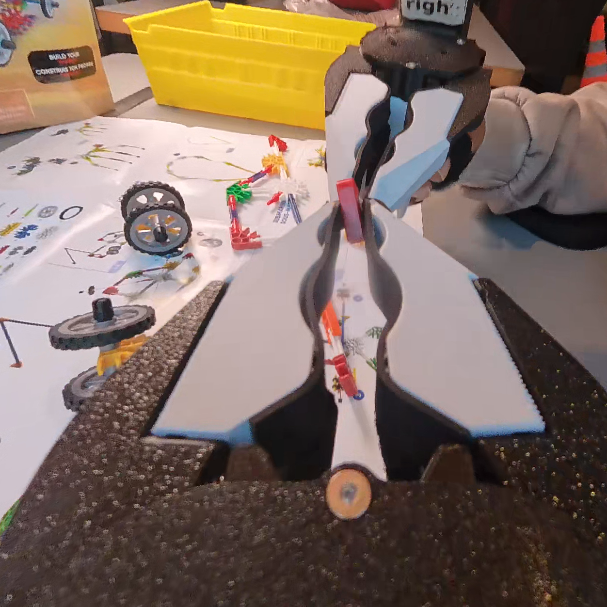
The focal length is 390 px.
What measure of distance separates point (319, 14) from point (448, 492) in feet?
2.348

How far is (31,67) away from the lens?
1.417ft

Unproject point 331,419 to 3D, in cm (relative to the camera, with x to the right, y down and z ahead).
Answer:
(1.8, 6.0, 22.2)

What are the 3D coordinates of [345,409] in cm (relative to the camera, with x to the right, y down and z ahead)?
(2.6, 5.7, 22.8)

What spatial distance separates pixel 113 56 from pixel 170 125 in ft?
1.119

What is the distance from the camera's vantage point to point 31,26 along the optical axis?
413 millimetres

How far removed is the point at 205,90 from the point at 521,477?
0.559 meters

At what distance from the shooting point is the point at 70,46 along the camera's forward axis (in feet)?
1.450

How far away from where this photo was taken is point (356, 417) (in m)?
0.225

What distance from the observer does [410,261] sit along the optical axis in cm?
10.0

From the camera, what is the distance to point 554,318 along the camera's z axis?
0.880 feet

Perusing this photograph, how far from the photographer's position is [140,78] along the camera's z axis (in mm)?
614

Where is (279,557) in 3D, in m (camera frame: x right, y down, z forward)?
(-0.002, 0.029, 0.052)

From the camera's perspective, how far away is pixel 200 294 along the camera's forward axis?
0.097 m

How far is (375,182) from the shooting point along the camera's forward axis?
0.161 m
